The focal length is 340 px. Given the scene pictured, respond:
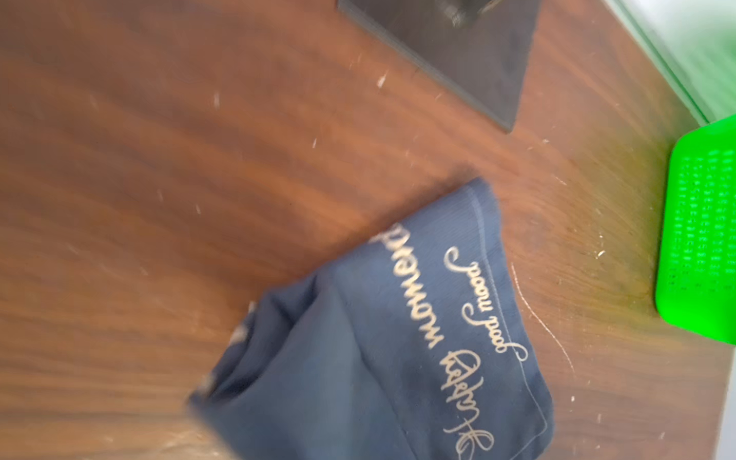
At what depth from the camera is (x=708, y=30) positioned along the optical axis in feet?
1.221

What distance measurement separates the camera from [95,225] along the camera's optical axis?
14.8cm

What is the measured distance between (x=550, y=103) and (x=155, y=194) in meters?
0.288

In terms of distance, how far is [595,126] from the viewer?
32.0 centimetres

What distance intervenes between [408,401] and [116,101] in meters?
0.201

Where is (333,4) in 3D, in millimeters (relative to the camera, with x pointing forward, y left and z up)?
(198, 17, 111)

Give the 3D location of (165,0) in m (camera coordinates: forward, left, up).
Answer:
(0.162, 0.086, 0.090)

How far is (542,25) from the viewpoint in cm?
27.9

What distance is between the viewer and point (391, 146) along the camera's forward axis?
0.215m

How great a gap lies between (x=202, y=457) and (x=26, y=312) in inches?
3.67

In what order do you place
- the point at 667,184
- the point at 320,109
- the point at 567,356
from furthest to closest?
the point at 667,184, the point at 567,356, the point at 320,109

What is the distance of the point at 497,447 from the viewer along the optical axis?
23.8 centimetres

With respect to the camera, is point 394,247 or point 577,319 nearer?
point 394,247

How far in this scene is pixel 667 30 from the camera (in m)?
0.385

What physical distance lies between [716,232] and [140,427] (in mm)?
483

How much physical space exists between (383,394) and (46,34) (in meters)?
0.210

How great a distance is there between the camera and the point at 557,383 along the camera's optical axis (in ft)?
0.975

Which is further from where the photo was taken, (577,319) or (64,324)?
(577,319)

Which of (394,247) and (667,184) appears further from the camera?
(667,184)

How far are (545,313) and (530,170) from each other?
0.116m

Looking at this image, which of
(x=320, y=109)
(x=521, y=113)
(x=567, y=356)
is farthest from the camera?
(x=567, y=356)

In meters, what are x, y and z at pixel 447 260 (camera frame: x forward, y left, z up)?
(0.214, -0.051, -0.019)

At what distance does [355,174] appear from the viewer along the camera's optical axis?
0.666 feet
